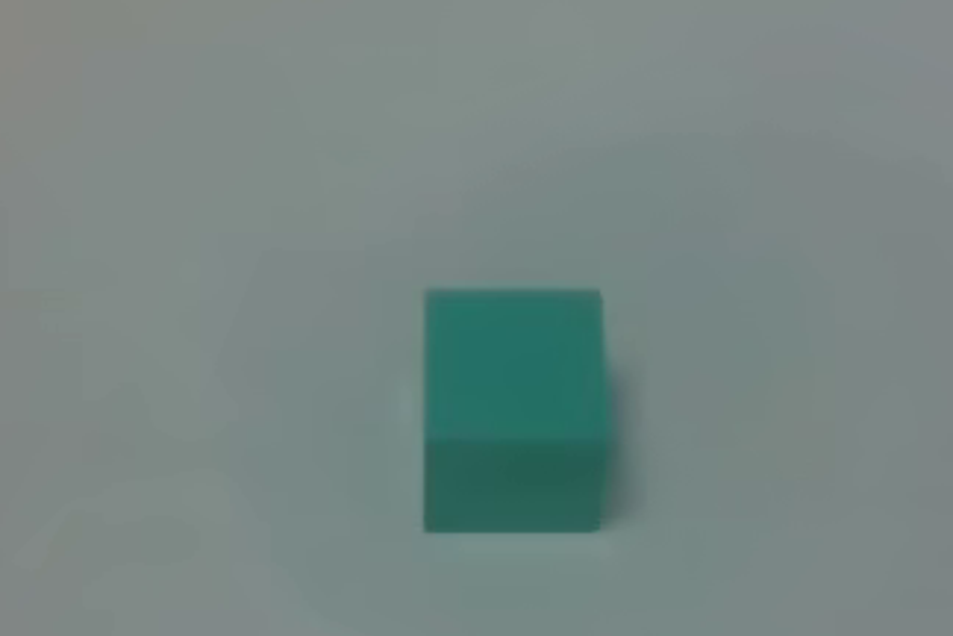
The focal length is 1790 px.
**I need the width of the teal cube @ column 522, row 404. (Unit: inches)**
It's about 1.6 in across.

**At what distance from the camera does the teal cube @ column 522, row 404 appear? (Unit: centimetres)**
38.6 cm, roughly.

